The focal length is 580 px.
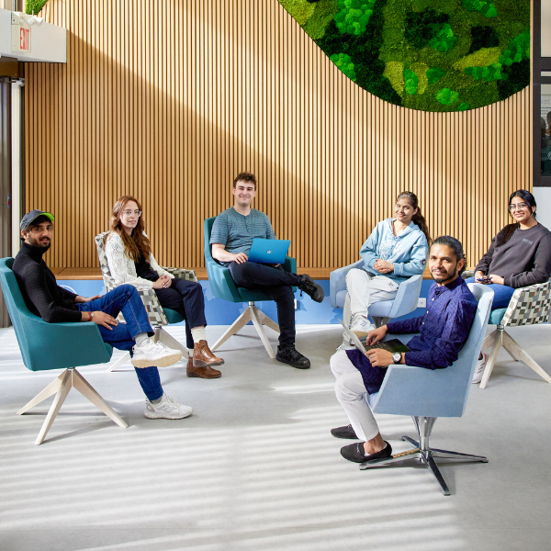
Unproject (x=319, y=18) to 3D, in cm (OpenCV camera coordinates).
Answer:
(48, -285, 639)

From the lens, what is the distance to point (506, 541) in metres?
2.12

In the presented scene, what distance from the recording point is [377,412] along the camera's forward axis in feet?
8.26

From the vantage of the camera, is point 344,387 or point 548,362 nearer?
point 344,387

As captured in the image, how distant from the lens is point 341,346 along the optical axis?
16.0ft

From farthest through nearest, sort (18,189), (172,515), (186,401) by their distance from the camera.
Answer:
(18,189), (186,401), (172,515)

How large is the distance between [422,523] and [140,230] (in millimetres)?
3005

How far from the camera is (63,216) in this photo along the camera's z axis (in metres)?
6.40

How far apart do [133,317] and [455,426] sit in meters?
1.92

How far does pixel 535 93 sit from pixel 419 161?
134 cm

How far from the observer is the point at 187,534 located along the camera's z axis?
2.17m

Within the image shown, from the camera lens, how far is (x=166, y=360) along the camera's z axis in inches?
122

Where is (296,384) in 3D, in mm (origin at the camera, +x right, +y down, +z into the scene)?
(146, 768, 4062)

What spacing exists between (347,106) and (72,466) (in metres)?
5.00

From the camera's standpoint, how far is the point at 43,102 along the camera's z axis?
6.31 meters

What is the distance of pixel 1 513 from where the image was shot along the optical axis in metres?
2.30

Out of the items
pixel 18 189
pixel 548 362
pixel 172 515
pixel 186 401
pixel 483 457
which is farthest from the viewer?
pixel 18 189

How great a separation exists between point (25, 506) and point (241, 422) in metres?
1.26

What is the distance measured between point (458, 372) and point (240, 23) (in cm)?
515

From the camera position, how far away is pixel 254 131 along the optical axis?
645cm

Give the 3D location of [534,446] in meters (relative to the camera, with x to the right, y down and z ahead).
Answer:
(1.34, 0.89, 2.98)

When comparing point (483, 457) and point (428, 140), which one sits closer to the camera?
point (483, 457)
